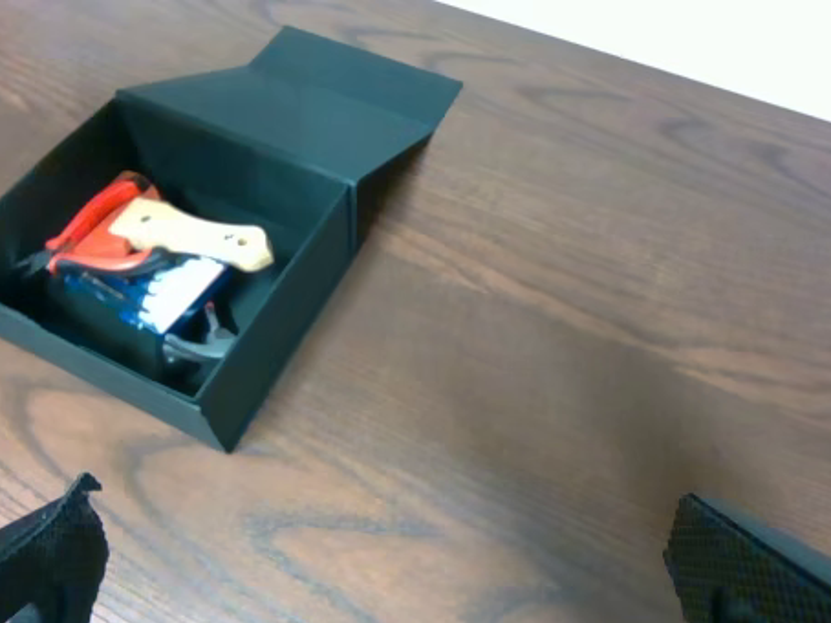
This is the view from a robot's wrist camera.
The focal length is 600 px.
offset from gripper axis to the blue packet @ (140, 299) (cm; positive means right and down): [-16.6, 7.9]
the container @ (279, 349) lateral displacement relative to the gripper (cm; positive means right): -6.9
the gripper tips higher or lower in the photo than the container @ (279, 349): lower
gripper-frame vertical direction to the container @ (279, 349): down
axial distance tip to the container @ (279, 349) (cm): 28.0
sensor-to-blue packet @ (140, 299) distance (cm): 40.3
